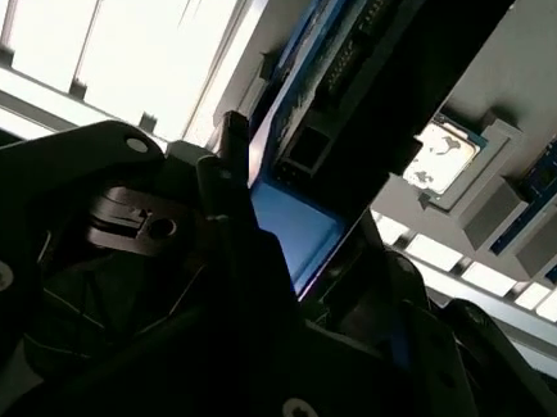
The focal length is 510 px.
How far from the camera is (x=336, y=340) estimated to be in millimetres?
87

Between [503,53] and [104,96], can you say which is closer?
[503,53]

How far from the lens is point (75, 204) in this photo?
0.091m

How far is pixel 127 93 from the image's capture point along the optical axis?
25.9 centimetres

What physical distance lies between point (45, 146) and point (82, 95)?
0.185 meters

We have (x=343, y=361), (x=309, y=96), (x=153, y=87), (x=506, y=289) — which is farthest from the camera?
(x=506, y=289)

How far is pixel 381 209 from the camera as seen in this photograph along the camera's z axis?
0.912ft

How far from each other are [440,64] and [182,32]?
6.97 inches

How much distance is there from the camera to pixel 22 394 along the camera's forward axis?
2.42 inches

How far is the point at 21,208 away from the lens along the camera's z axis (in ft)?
0.251

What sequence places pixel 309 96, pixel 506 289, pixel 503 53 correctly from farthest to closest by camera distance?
pixel 506 289 → pixel 503 53 → pixel 309 96

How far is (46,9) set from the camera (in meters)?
0.239

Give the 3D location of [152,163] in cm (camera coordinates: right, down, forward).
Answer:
(-2.7, -1.0, 10.8)

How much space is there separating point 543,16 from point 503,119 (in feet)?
0.157

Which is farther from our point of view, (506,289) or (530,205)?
(506,289)

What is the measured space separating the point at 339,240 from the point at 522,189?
7.17 inches

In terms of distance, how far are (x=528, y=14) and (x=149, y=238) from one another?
0.204 meters

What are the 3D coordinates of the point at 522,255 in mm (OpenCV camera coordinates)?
(132, 26, 282)

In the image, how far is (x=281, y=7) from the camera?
0.759 feet

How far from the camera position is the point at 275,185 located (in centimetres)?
10.7

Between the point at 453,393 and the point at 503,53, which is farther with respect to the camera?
the point at 503,53

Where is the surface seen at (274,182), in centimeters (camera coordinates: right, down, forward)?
(-0.1, -0.5, 10.7)

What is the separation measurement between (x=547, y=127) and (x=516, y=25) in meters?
0.054
